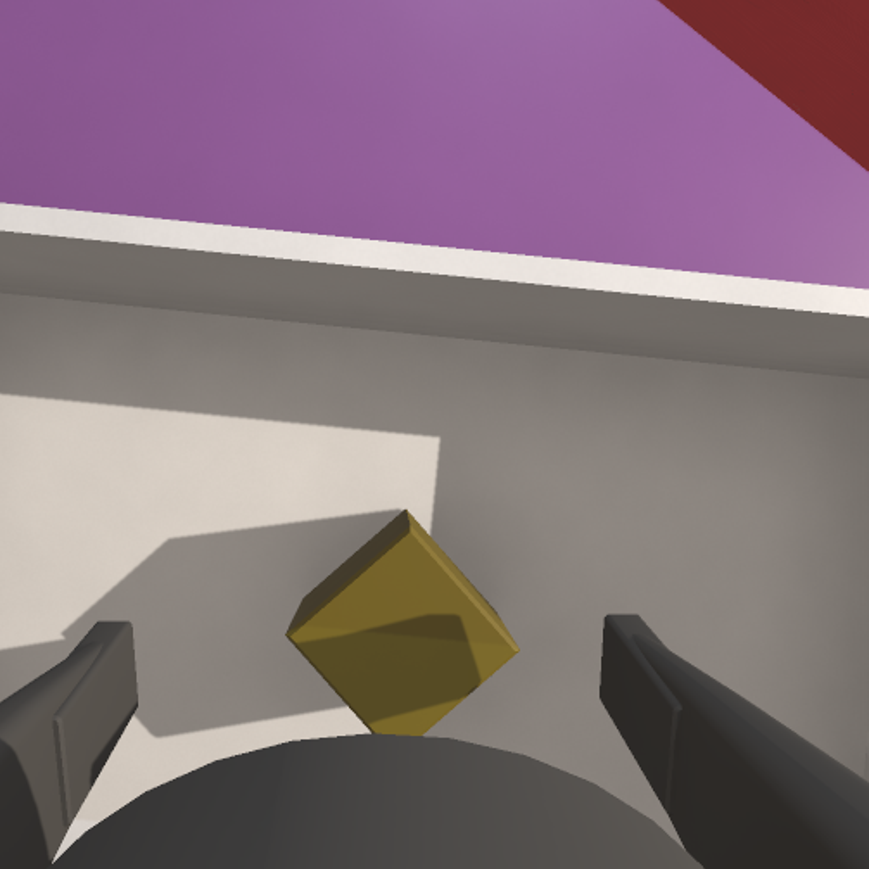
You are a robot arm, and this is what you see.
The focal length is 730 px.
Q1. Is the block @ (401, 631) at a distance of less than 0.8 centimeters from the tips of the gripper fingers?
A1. no

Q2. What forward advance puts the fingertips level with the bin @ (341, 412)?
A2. About 2.6 inches.

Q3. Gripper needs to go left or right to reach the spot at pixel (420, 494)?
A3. Right!

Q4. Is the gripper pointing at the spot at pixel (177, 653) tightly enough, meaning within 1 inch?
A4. no

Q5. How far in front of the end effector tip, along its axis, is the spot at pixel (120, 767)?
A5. About 2.0 inches along the axis.

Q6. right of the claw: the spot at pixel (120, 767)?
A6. no

